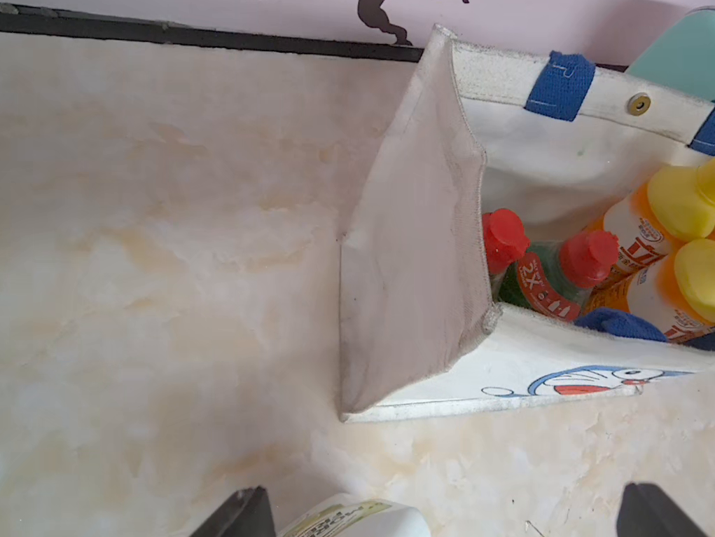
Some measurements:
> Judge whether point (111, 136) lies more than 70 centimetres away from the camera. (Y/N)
N
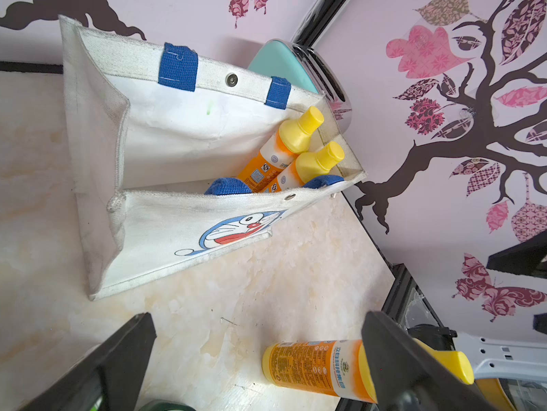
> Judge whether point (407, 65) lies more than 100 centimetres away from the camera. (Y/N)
N
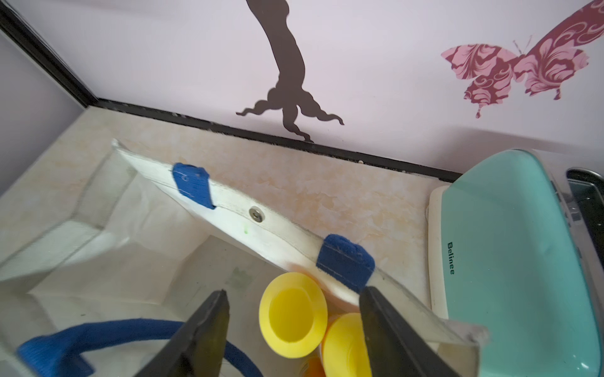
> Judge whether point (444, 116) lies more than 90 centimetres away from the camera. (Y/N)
N
